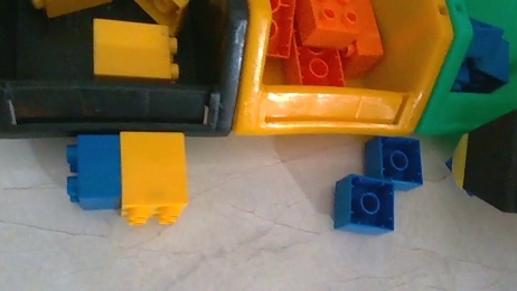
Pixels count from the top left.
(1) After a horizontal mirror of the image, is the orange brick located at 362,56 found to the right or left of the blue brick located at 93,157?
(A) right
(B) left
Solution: B
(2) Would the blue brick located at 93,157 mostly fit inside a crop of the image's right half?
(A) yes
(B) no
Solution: B
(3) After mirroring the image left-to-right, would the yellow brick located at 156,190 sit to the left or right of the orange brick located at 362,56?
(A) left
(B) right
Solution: B
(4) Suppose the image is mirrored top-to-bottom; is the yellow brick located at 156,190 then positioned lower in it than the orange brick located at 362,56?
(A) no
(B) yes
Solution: A
